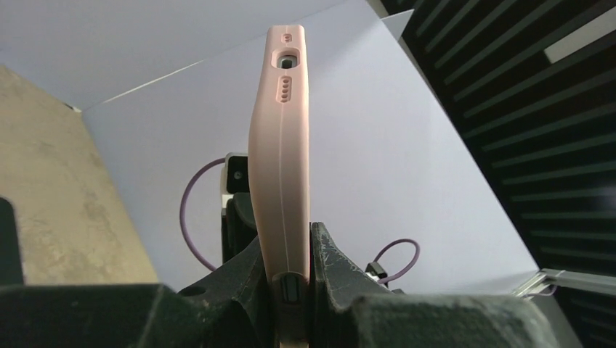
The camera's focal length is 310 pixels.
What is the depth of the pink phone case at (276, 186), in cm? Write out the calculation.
Real span ≈ 1.3 cm
Endpoints: (249, 186), (309, 186)
Span in pixels = 309 - 249 = 60 px
Distance = focal length * real span / span in pixels = 310 * 1.3 / 60 = 6.7 cm
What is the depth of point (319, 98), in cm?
90.4
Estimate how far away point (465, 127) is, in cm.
267.4
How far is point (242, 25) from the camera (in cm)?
82.7
